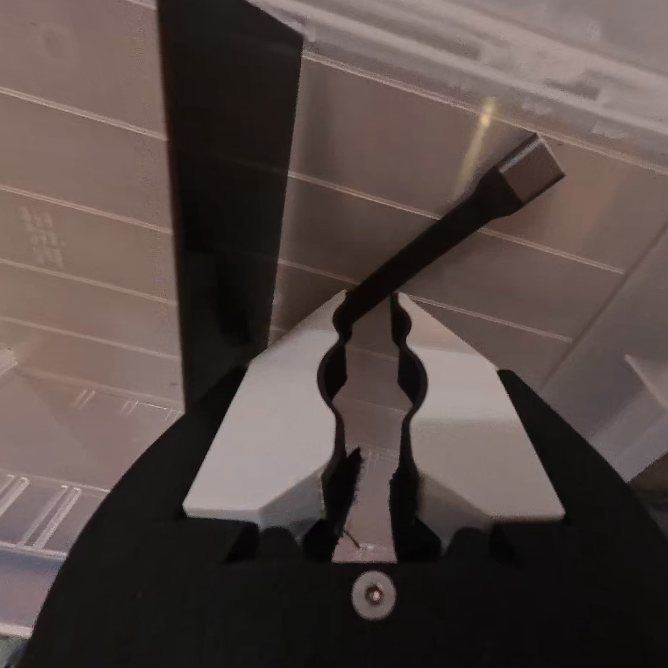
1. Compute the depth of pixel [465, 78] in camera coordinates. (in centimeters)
About 10.8 centimeters from the camera.
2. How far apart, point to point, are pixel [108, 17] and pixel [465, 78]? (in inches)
I'd say 4.1 inches.
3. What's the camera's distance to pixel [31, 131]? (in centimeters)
14.0 centimeters or so.
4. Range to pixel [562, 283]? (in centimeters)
Its depth is about 14.0 centimeters.
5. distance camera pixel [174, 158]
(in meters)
About 0.059 meters from the camera.
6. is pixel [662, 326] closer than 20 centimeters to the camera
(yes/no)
Yes.
